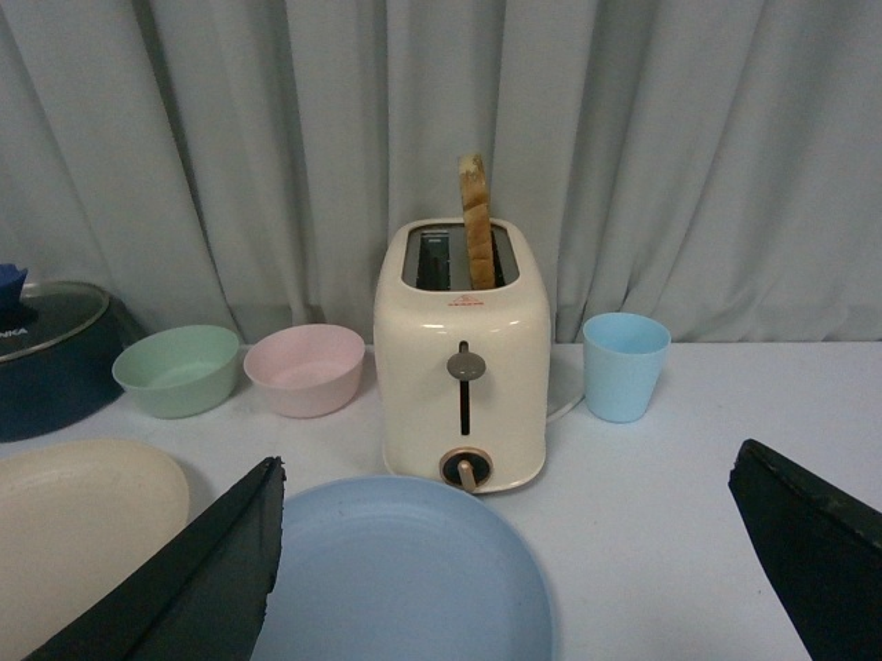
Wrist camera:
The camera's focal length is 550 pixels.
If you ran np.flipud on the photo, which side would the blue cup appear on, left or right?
Right.
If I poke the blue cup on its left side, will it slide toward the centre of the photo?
No.
